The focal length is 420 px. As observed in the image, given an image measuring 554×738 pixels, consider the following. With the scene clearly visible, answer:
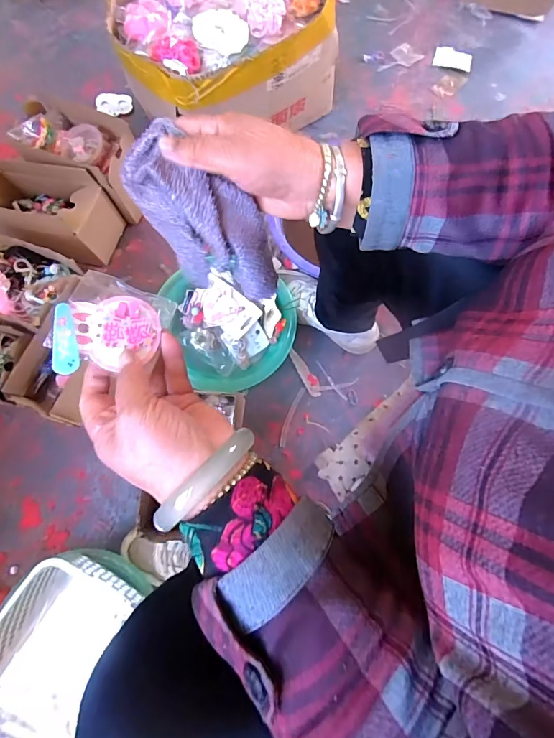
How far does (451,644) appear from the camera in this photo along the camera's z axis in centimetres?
22.9

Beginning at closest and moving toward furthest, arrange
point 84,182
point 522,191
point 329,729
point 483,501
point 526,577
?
point 526,577
point 483,501
point 329,729
point 522,191
point 84,182

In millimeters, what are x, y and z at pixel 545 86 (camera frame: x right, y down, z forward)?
(657, -693, 923)

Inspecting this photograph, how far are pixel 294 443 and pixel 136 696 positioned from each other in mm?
494

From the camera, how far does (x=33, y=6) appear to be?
97.5cm

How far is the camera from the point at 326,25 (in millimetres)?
637

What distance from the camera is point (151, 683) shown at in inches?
11.86

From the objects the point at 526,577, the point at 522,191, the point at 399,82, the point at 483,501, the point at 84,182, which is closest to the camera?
the point at 526,577

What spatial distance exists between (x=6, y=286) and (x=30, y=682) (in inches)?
21.54

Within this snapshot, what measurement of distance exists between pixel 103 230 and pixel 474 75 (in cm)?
95.6

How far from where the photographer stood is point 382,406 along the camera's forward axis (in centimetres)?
52.7

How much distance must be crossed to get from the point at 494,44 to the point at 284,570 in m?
1.287

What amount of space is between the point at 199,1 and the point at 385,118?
2.121ft

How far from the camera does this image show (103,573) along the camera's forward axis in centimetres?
64.8

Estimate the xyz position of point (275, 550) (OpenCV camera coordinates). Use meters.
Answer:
(-0.001, 0.094, 0.248)

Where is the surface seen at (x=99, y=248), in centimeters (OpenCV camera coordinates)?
(-34.4, -23.7, 77.7)

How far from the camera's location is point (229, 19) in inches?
24.61

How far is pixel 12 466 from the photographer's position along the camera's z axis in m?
0.779

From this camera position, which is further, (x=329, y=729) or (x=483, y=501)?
(x=329, y=729)

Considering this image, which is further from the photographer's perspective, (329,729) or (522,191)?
(522,191)

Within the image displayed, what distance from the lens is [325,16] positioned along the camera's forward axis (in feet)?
2.065

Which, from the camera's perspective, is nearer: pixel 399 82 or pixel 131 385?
pixel 131 385

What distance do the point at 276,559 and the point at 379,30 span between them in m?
1.242
